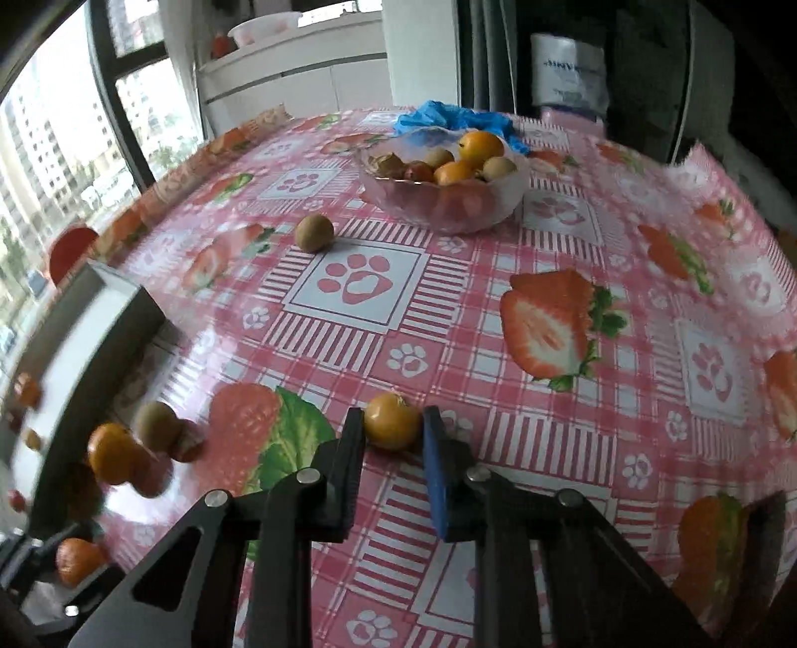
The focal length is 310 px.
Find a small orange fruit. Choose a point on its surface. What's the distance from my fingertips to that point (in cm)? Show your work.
Where the fingertips would meet: pixel (393, 425), depth ~ 12.9 cm
Small orange fruit: pixel (394, 423), depth ~ 11.4 cm
Forward = object depth - fingertip depth = 11.4 - 12.9 = -1.5 cm
Right of the fingertips ~ 0.0 cm
Down from the fingertips ~ -0.5 cm
Total distance = sqrt(forward**2 + right**2 + down**2) = sqrt((-1.5)**2 + 0.0**2 + (-0.5)**2) = 1.6 cm
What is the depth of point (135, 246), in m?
0.284
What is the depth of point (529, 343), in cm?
14.7
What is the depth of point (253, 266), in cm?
21.0
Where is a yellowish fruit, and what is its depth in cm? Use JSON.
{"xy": [477, 145], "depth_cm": 19.0}
